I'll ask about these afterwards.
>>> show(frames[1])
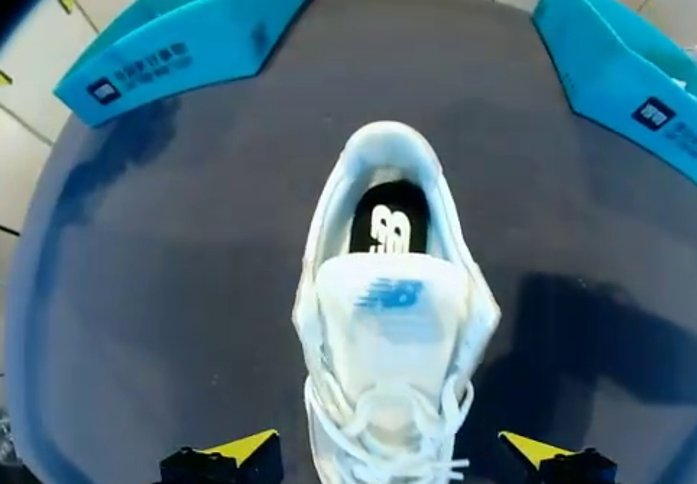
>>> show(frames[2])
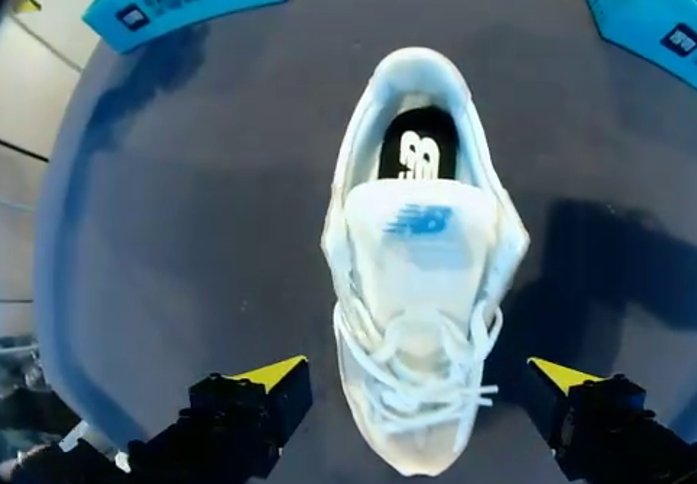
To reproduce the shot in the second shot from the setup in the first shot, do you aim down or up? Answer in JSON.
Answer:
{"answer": "down"}
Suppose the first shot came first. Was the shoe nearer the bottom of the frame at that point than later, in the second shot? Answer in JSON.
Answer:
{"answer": "yes"}
